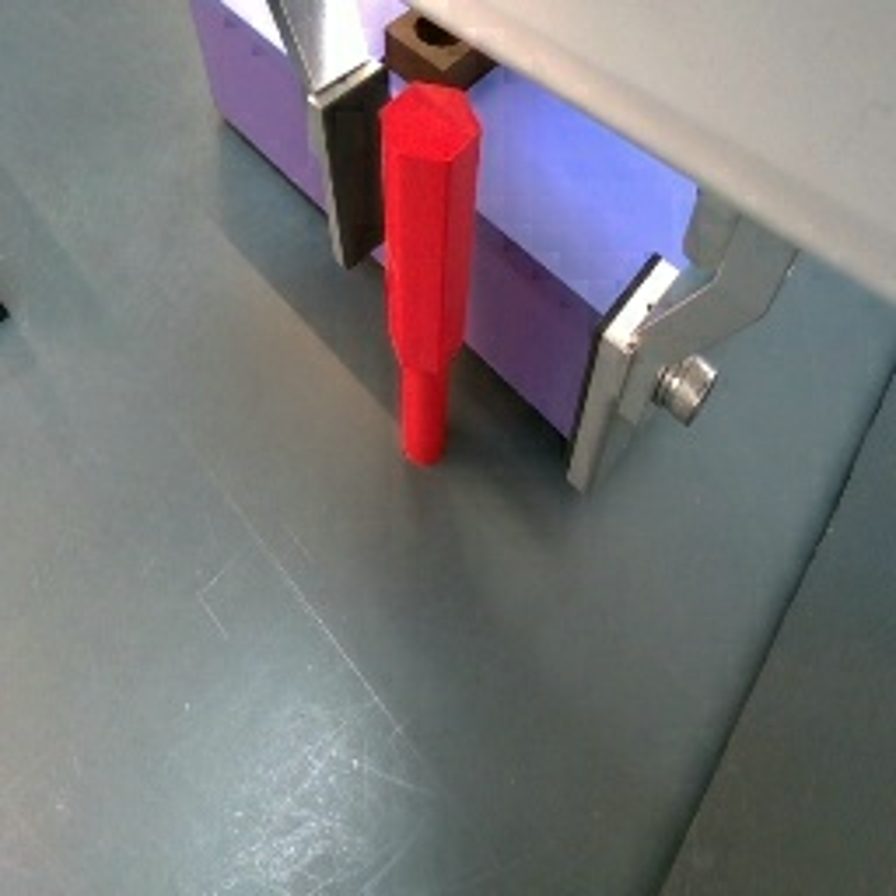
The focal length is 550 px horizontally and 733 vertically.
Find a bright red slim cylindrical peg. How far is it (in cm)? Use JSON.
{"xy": [432, 134], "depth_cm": 11.7}
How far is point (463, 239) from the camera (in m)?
0.134
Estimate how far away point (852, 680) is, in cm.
15.1
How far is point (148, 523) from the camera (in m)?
0.187
